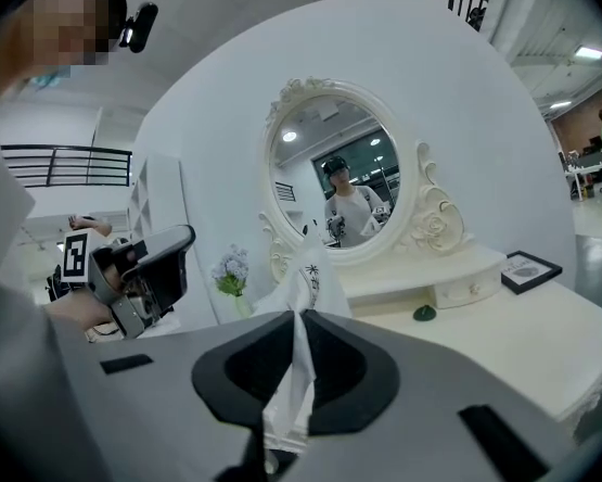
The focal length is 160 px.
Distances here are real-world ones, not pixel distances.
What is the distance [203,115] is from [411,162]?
4.052ft

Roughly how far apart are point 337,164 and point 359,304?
473 millimetres

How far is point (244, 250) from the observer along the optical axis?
0.625m

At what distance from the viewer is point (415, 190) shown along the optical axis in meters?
0.381

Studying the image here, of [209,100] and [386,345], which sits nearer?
[386,345]

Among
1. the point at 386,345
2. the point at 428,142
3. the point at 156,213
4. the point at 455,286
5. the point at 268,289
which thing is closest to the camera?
the point at 386,345

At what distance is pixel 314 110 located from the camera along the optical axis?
0.501 meters

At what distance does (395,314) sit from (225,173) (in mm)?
920

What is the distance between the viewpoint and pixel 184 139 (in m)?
0.967

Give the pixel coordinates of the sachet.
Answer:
(309, 277)

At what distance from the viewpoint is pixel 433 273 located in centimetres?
32.6

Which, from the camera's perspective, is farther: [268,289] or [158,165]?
[158,165]

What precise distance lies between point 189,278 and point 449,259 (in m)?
1.252

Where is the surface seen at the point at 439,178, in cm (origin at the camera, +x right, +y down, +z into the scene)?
(37.9, -16.7, 34.7)

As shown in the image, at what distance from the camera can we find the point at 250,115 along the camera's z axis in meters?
0.637

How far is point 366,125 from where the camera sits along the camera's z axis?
440 mm

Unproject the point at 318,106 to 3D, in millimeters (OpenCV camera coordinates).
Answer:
(61, -488, 490)

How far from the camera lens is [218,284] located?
0.589m
